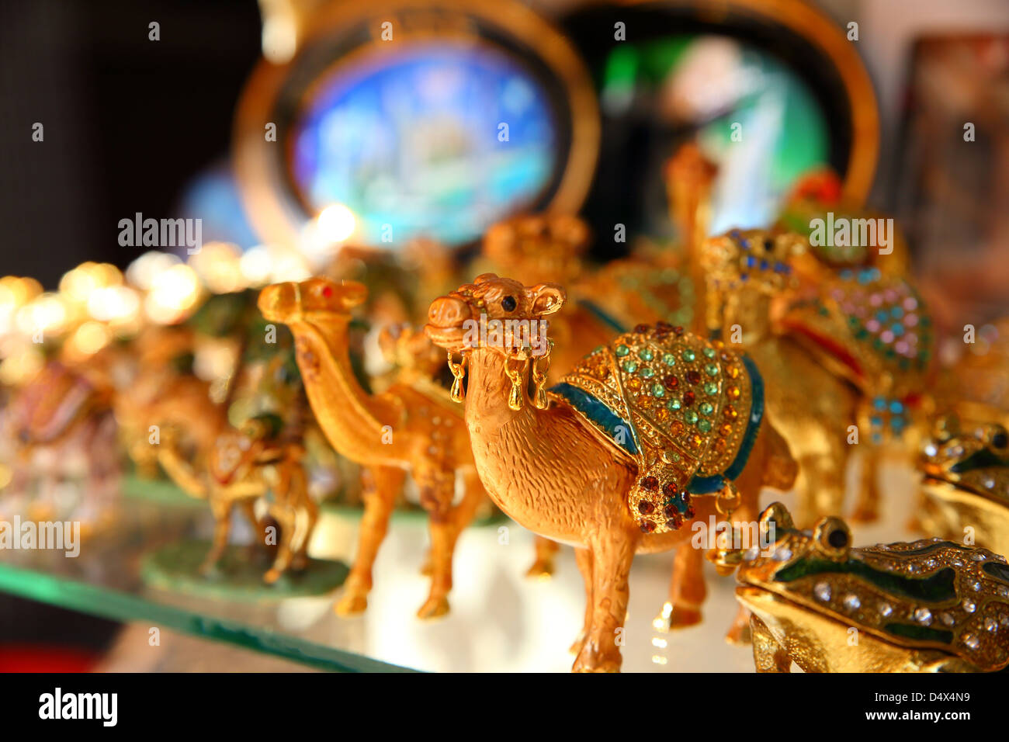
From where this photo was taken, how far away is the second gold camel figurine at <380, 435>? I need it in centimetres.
~25.9 centimetres.
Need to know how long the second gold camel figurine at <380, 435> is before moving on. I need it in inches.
~2.8 inches.
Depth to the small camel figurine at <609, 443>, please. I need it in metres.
~0.228 metres.
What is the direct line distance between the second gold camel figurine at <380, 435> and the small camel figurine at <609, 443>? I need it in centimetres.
~5.2 centimetres.
